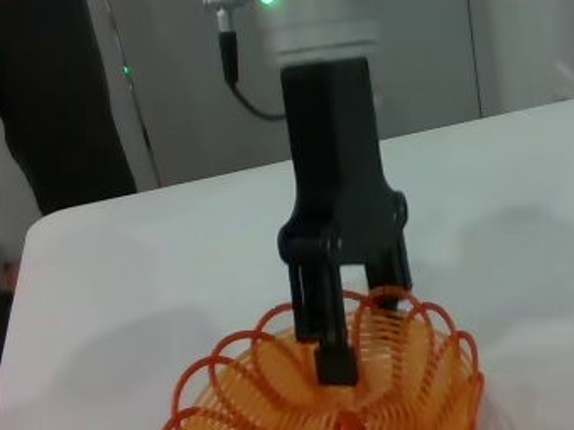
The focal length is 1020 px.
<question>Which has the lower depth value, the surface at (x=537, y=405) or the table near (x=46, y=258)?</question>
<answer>surface at (x=537, y=405)</answer>
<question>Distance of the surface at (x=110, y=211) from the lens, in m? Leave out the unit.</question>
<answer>0.754</answer>
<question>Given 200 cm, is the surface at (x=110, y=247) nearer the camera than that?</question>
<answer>yes</answer>
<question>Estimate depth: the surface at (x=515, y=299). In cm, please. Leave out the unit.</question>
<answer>58.1</answer>
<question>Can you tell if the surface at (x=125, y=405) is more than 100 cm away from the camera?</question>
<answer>no</answer>
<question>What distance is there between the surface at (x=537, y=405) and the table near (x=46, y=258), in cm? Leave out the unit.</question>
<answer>35.6</answer>
